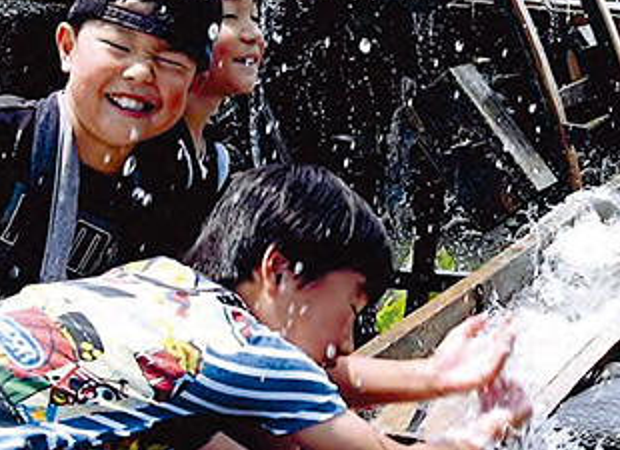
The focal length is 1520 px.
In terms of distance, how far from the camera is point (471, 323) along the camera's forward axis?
2.50 m

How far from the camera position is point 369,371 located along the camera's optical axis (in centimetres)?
258

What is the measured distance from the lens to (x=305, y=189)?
242 cm

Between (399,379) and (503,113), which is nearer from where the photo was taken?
(399,379)

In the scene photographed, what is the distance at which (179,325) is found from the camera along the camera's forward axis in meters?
2.26

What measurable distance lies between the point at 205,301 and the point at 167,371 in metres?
0.13

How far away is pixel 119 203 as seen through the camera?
2.93m

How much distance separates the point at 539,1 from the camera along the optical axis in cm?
840

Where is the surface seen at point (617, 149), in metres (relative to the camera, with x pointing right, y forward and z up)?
(1.55, 7.67, 0.38)

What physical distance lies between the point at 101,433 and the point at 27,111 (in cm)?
82

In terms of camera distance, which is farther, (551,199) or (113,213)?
(551,199)

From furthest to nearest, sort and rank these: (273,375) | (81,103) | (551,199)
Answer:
(551,199) > (81,103) > (273,375)

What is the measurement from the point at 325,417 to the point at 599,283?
9.37ft

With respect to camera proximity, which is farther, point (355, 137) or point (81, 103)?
point (355, 137)

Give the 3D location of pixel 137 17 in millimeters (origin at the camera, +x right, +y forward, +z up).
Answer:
(-313, 2767, 377)

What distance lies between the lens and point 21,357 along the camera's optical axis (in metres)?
2.27

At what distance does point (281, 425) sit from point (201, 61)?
86cm

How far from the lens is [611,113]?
7.63 meters

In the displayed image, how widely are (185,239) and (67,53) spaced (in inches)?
16.8

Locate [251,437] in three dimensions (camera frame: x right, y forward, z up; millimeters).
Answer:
(-105, 2698, -377)

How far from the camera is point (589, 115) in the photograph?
7782mm

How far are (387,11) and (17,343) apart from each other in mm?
5251

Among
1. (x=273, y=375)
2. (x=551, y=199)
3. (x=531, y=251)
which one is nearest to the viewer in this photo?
(x=273, y=375)
